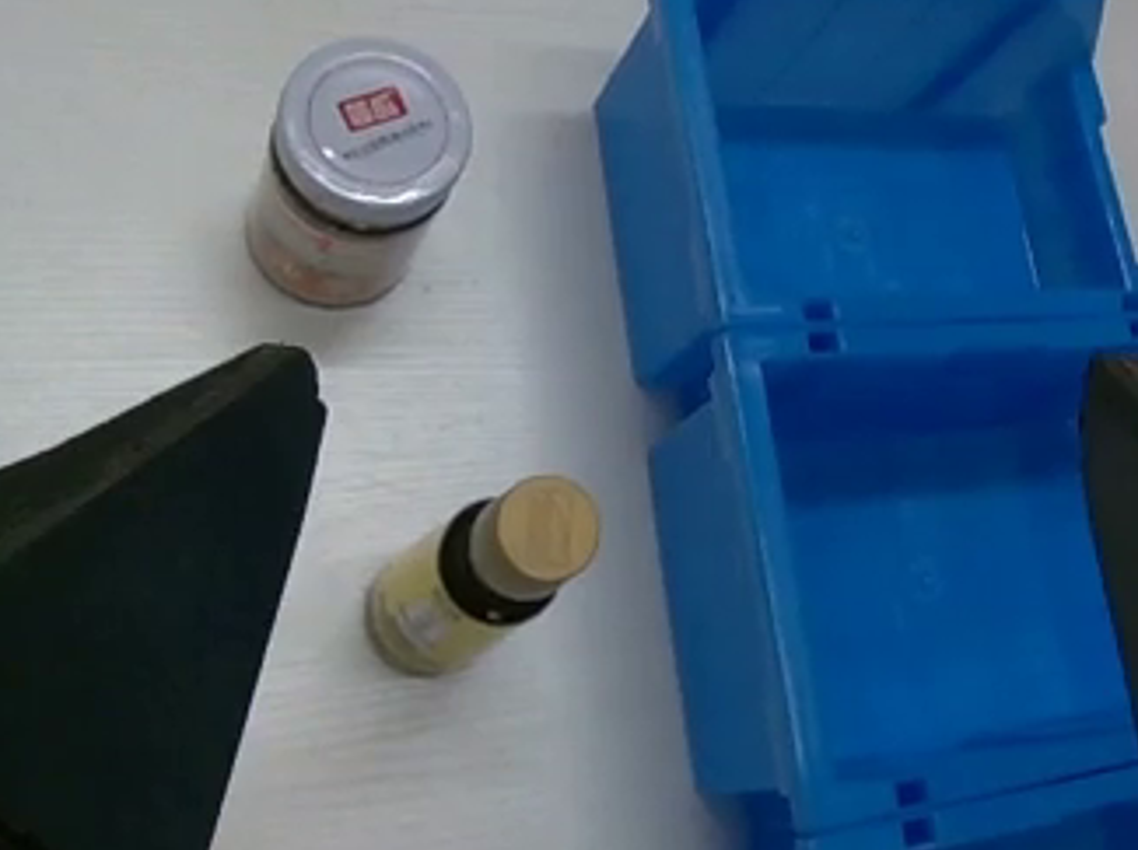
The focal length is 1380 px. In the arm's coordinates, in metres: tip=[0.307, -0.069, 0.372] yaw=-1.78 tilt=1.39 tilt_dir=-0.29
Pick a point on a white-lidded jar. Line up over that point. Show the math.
White-lidded jar: pixel (372, 124)
Spot straight below the gripper: (257, 747)
Error right in the picture: about -0.006 m, ignoring height (the point only appears right of the landing spot because of the viewpoint)
Error up in the picture: about 0.177 m
Picture right, in the arm's axes = (cos(yaw), sin(yaw)) = (cos(-1.78), sin(-1.78)) = (-0.208, -0.978)
Picture up, in the arm's axes = (-sin(yaw), cos(yaw)) = (0.978, -0.208)
Move = error right * picture right + error up * picture up = -0.006 * (-0.208, -0.978) + 0.177 * (0.978, -0.208) = (0.174, -0.031) m
Goal = tip + move = (0.307, -0.069) + (0.174, -0.031) = (0.481, -0.100) m
Length of the move = sqrt(0.174^2 + (-0.031)^2) = 0.177 m
Lined up already (within 0.02 m)? 0.177 >= 0.02, so no
